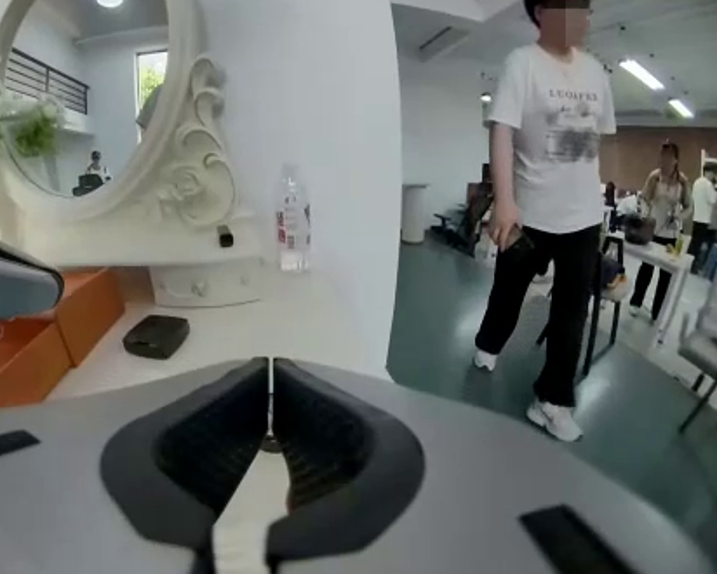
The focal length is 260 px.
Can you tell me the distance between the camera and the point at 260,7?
1.001 feet

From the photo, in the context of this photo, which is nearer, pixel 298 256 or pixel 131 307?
pixel 131 307

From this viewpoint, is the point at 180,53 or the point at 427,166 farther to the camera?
the point at 427,166

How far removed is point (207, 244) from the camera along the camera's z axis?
1.181ft

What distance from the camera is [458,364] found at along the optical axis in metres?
1.51

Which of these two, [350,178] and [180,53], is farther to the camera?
[350,178]

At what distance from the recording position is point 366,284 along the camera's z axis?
62.0 centimetres

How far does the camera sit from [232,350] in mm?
287

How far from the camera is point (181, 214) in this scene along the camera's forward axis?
0.38 m

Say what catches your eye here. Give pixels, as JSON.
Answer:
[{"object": "oval mirror", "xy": [84, 68]}]

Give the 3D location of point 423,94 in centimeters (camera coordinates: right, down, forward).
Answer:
(100.6, -241.2, 296.3)

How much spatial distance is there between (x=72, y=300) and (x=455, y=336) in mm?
1848

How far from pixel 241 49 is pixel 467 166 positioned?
3.85 meters

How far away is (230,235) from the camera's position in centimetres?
34.4

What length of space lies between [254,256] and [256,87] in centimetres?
33.4

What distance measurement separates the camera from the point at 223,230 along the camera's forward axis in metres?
0.36

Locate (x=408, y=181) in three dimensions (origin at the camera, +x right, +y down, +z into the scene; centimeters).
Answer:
(69.8, -134.0, 335.9)

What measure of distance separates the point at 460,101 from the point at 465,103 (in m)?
0.09
